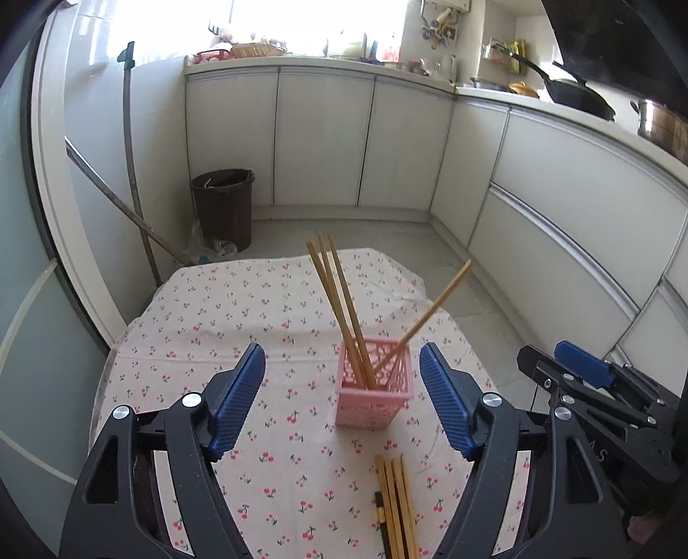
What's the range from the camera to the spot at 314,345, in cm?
39.6 cm
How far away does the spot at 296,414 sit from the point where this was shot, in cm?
30.7 cm
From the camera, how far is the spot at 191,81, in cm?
71.9 cm
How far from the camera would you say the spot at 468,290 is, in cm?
99.4 cm
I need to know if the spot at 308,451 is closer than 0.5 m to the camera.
Yes
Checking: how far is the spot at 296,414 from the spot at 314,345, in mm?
116 mm
